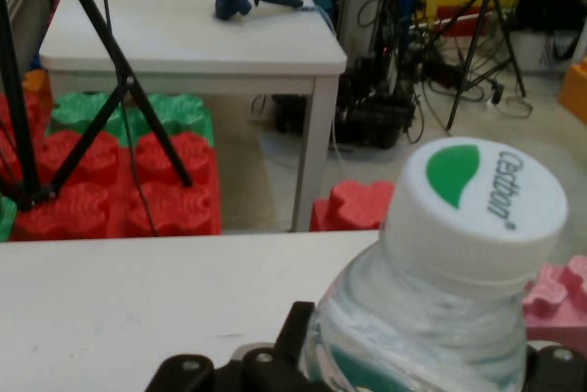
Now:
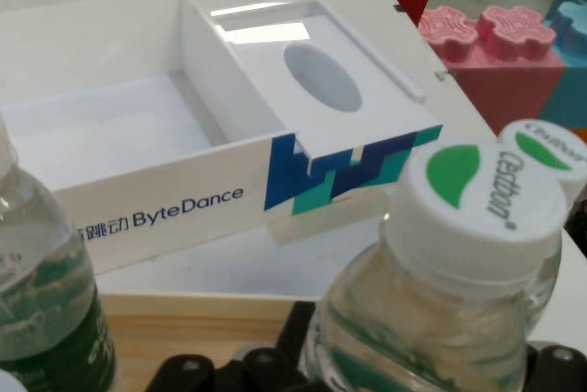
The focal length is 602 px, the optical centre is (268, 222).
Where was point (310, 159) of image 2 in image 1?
out of view
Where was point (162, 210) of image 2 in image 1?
out of view
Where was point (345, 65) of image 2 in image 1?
out of view
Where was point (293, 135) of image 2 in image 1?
out of view
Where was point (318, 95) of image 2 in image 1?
out of view
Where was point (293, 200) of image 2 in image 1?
out of view
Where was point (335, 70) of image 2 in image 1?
out of view
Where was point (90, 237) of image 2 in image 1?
out of view
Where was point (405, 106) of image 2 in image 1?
out of view
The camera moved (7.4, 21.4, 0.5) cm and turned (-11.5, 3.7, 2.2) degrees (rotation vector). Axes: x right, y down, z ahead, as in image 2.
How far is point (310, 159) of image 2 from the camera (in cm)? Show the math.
In image 1: out of view, so can't triangulate
Depth ≈ 37.1 cm
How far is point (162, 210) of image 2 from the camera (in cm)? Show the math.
In image 1: out of view, so can't triangulate
Depth ≈ 37.5 cm
